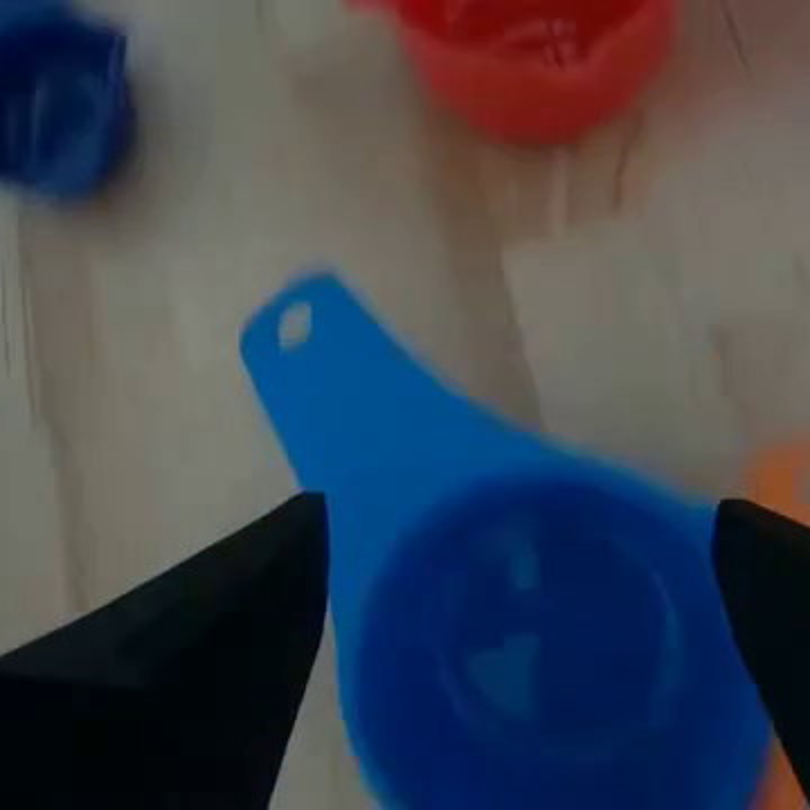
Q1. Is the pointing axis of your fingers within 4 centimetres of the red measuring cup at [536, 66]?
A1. Nope

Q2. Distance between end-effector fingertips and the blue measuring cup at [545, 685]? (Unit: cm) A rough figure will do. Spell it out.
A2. Seven centimetres

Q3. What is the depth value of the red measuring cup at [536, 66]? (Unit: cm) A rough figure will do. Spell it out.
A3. Fifteen centimetres

